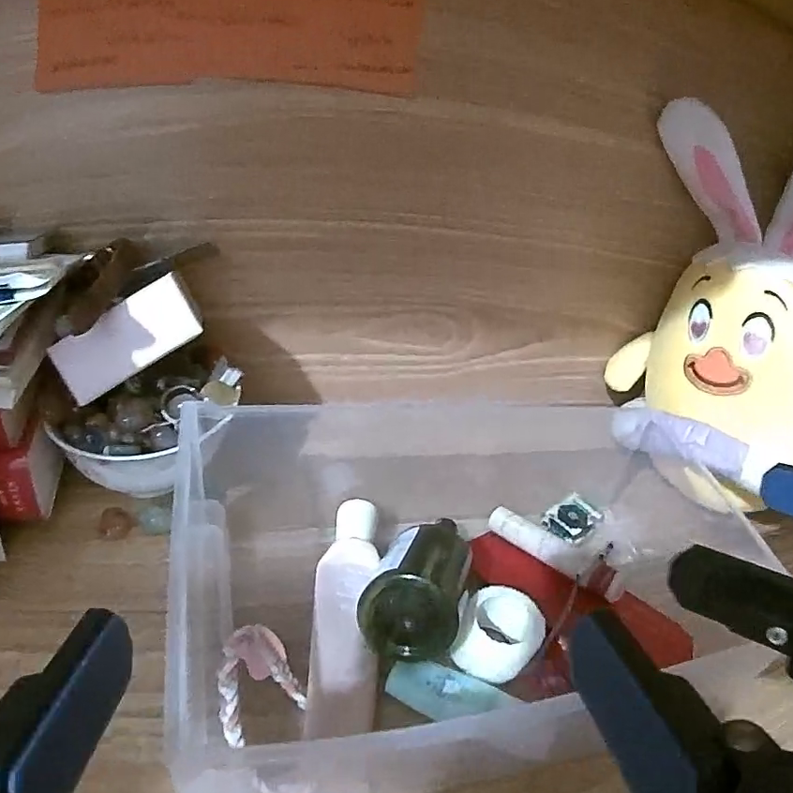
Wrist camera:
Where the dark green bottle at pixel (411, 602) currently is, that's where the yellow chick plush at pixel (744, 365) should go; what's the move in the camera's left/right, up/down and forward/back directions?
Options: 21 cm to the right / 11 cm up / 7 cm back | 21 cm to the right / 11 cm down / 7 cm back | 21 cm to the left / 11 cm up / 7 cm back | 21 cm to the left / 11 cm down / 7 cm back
21 cm to the left / 11 cm down / 7 cm back
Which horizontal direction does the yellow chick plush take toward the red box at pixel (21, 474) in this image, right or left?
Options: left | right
left
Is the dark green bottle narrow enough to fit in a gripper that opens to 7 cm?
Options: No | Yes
Yes
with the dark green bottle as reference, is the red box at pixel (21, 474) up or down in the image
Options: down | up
up
